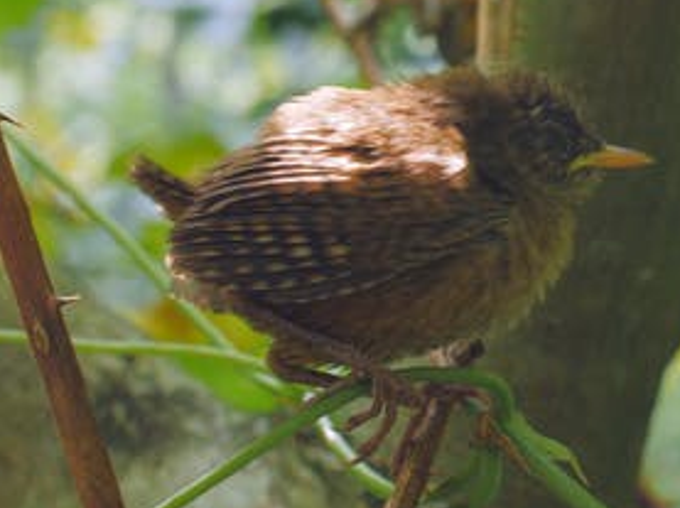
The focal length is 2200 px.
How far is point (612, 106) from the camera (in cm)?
42.4
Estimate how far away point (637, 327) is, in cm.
42.6
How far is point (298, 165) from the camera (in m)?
0.351
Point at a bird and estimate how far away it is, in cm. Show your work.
Position in the image: (386, 219)
Endpoints: (170, 268), (646, 155)
Size in pixels = sqrt((646 - 170)**2 + (268 - 155)**2) = 489 px
True size ~ 7.8 cm
Depth = focal length * true size / size in pixels = 2200 * 7.8 / 489 = 35.1 cm
